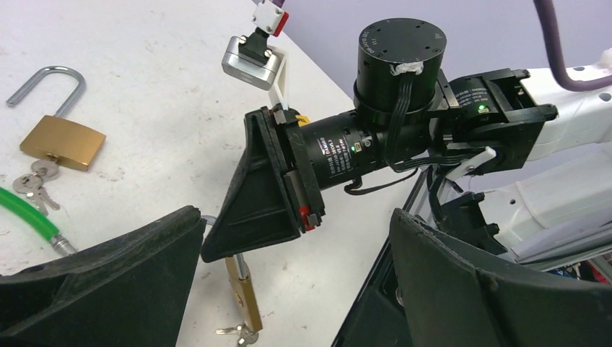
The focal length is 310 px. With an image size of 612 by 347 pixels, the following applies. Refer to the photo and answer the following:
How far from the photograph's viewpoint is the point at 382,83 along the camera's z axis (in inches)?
8.00

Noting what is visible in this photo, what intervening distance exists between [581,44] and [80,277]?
2.343 ft

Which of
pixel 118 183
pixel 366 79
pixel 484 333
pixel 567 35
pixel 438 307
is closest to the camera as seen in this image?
pixel 484 333

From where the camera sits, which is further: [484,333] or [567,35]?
[567,35]

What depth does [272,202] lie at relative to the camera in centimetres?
24.1

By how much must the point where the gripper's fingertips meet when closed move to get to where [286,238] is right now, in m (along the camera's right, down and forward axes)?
(-0.009, 0.030, 0.091)

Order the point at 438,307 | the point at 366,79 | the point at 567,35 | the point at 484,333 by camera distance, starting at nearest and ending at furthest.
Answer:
the point at 484,333, the point at 438,307, the point at 366,79, the point at 567,35

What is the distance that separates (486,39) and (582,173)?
1.144 ft

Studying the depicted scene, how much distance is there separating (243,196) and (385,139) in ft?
0.39

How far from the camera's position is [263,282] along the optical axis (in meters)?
0.35

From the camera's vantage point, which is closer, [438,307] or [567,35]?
[438,307]

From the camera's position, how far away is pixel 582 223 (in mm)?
587

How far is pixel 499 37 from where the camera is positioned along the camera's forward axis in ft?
1.84

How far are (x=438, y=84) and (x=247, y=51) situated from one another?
14.1cm

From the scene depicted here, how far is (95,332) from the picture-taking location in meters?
0.07

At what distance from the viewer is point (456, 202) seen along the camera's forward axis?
1.365ft

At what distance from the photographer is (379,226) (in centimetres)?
51.4

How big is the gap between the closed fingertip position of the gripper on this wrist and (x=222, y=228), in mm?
113

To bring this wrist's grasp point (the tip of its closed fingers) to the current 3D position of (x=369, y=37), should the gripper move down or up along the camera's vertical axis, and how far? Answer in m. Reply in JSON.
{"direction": "up", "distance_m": 0.108}

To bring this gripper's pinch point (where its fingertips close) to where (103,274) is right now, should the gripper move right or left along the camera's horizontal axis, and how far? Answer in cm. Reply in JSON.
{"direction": "left", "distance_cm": 4.5}

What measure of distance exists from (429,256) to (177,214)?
97 millimetres

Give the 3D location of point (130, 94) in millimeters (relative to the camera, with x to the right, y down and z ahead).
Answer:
(-222, -106, 397)

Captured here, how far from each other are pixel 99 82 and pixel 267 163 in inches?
11.48

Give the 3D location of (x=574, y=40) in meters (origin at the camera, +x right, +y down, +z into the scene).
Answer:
(0.448, -0.226, 0.513)

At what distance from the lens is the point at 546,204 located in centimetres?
34.9

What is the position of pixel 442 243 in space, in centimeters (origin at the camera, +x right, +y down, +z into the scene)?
(4.3, 2.1, 9.7)
